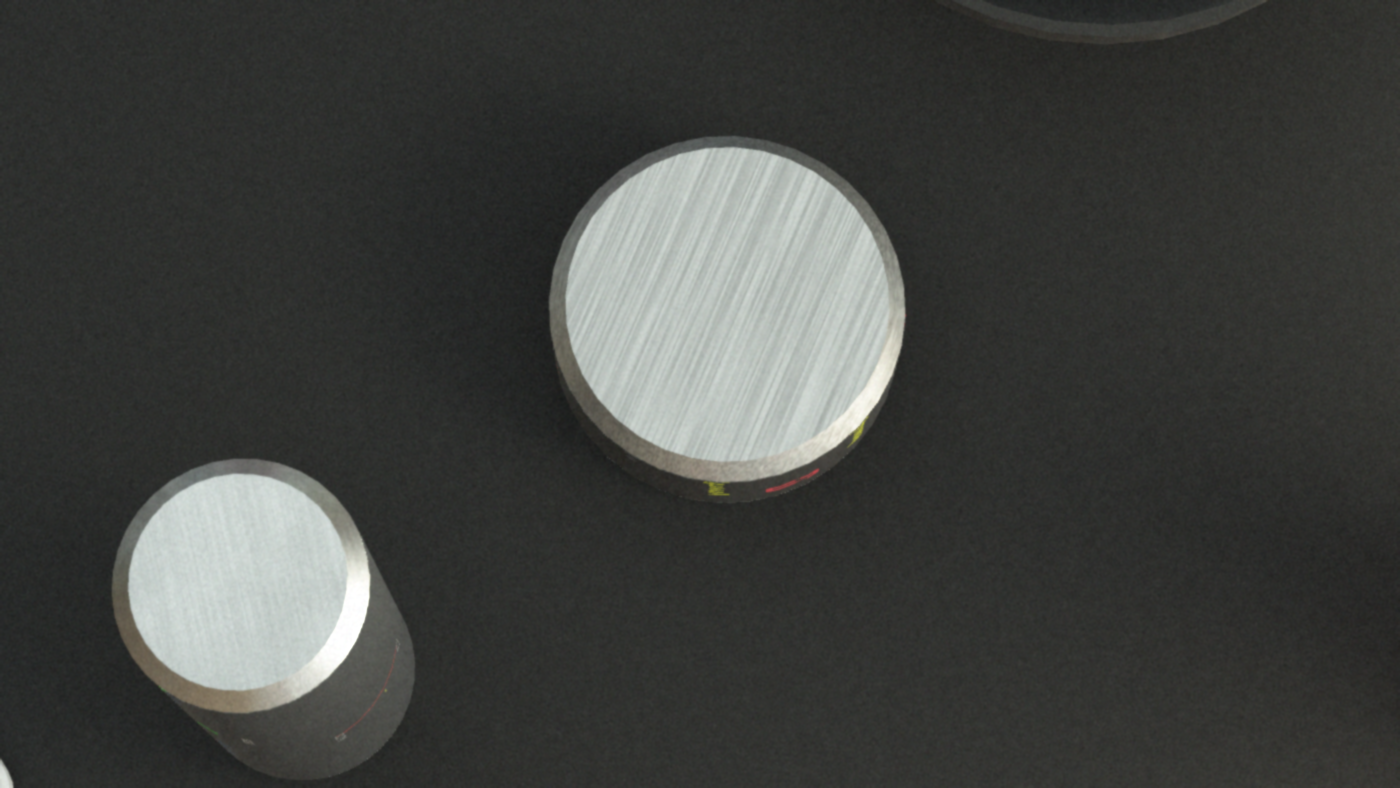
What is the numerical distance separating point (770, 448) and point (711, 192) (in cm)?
6.4

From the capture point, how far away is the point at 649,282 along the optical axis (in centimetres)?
83.9

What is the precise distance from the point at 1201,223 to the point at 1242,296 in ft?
0.07

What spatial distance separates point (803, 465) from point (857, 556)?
0.04m

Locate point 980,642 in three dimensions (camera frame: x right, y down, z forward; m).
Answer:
(0.068, 0.060, 0.856)

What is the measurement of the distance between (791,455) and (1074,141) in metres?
0.12

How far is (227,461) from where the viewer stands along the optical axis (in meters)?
0.73

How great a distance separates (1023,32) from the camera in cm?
83.8

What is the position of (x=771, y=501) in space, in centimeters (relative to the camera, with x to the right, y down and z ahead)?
(1.7, 2.6, 86.4)

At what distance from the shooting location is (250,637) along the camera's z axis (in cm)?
72.1

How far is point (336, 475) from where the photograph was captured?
86.5 centimetres

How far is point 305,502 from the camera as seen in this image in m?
0.73

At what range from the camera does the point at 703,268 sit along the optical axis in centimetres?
84.0

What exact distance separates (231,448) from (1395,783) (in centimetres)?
29.4

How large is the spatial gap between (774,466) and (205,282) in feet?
0.50

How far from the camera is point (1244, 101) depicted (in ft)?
2.91

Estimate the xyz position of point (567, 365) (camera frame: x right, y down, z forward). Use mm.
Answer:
(-31, -7, 837)

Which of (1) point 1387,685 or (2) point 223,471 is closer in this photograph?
(2) point 223,471

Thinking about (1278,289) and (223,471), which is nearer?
(223,471)

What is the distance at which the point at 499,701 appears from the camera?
85.3cm
